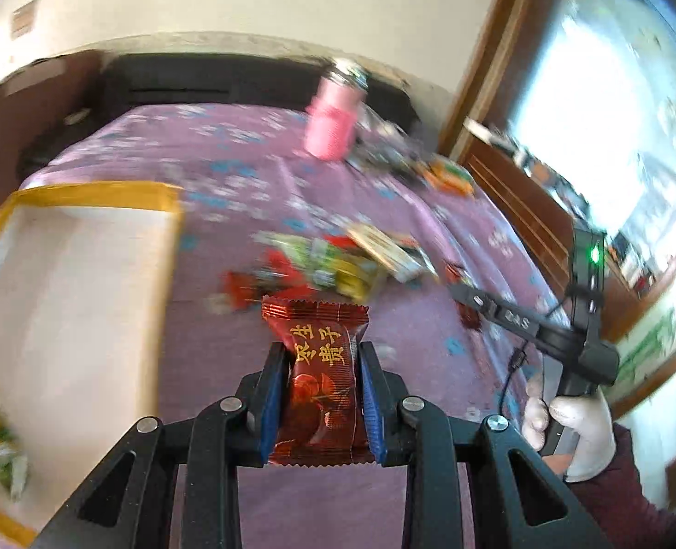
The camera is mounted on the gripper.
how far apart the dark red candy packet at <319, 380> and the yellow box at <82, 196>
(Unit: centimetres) approx. 31.0 cm
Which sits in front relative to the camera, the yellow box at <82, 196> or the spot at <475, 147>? the yellow box at <82, 196>
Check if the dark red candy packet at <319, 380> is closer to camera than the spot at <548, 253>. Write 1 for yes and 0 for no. 1
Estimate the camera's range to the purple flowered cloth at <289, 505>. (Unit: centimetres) approx. 12.6 cm
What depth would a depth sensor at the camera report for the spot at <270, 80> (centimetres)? approx. 116.5 cm
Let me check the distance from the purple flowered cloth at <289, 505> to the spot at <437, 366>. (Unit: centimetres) approx. 17.1 cm
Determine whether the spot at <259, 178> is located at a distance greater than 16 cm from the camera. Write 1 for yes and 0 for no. 1
